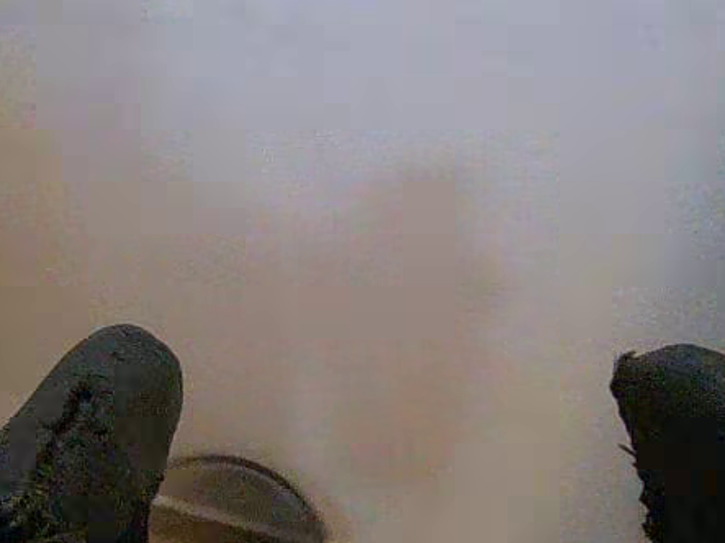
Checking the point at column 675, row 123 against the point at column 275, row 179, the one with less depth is the point at column 675, row 123.
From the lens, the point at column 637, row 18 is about 12.4 in away.
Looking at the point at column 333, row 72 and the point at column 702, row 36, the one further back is the point at column 333, row 72.
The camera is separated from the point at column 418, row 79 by 14.1 in.
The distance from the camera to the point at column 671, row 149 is 13.7 in.
